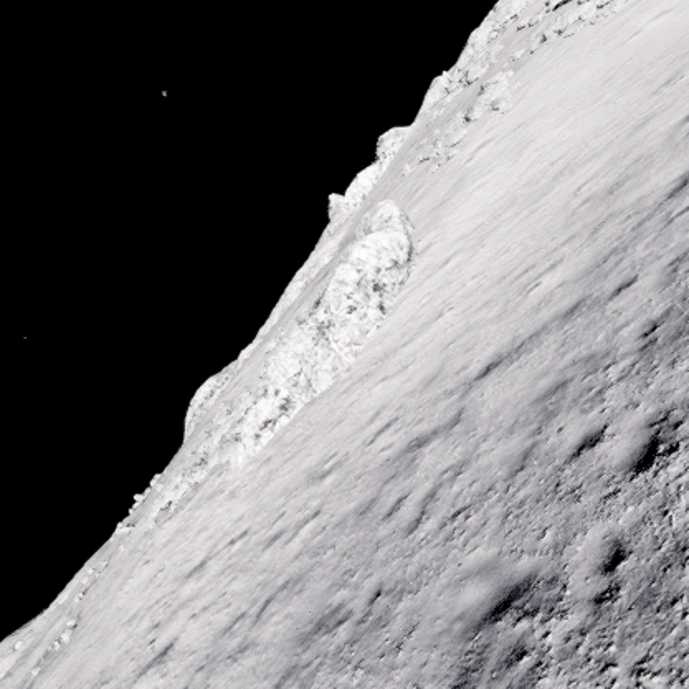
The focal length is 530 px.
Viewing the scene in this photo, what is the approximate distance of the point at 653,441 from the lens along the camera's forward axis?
224 inches

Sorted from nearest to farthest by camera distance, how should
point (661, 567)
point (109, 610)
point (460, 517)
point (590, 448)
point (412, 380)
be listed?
point (661, 567)
point (590, 448)
point (460, 517)
point (412, 380)
point (109, 610)

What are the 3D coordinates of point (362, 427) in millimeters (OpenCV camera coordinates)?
(567, 2354, 14681)

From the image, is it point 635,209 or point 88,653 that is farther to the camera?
point 88,653

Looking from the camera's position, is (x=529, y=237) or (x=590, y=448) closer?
(x=590, y=448)

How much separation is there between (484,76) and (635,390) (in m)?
37.7

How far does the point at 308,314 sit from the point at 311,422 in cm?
527

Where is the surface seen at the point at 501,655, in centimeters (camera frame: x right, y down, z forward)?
(160, 315, 502)

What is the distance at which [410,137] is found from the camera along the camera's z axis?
45.0 meters

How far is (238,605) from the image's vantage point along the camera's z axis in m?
12.2

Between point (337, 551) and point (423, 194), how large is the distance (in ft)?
73.3

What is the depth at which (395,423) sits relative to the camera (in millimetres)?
13009

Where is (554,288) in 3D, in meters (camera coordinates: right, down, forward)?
(4.90, -1.27, 11.98)

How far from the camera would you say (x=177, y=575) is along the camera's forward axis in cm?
1743

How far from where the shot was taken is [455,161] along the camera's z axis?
2862 centimetres

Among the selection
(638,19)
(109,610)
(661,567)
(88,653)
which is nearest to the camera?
(661,567)

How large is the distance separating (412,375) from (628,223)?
21.4 feet

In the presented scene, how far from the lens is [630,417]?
6.35 metres

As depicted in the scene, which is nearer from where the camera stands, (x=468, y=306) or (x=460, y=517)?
(x=460, y=517)

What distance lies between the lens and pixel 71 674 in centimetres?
1848

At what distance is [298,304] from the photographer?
31859mm

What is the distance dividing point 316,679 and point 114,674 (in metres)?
11.0

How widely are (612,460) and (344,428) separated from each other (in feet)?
33.7
